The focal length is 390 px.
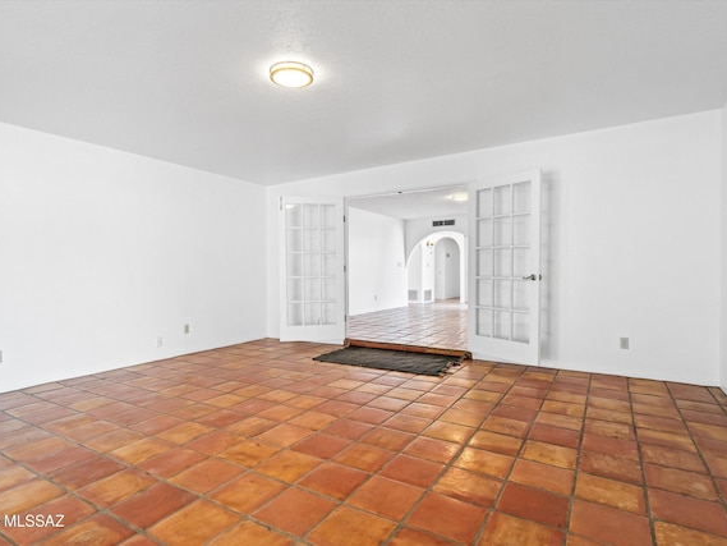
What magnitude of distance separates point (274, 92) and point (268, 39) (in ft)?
2.36

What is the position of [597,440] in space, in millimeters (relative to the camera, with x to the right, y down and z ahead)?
(1484, 1063, 2481)

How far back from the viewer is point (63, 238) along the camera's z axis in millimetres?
3979

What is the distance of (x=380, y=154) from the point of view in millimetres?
4735

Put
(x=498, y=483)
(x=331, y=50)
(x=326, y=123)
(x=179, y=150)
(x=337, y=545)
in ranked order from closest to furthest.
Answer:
(x=337, y=545)
(x=498, y=483)
(x=331, y=50)
(x=326, y=123)
(x=179, y=150)

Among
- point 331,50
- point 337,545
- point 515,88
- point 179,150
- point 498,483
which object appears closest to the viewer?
point 337,545

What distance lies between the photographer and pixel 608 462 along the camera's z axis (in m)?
2.21

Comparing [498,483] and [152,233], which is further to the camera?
[152,233]

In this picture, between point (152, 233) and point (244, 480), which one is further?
point (152, 233)

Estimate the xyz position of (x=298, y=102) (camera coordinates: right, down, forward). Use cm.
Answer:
(-54, -141, 323)

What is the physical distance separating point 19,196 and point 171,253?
1604 millimetres

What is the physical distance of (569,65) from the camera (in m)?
2.69

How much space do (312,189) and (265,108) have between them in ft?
8.64

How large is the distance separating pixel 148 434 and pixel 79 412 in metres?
0.88

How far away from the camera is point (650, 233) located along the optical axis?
378 cm

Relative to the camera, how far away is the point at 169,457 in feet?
7.56

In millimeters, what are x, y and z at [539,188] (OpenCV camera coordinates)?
(1792, -859, 3971)

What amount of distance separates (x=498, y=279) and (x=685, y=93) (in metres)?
2.25

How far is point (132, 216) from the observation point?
4.57 meters

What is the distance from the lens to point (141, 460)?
226 centimetres

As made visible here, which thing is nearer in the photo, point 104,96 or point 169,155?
point 104,96

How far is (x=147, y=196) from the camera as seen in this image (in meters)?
4.73

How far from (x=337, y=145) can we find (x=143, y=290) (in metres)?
2.89
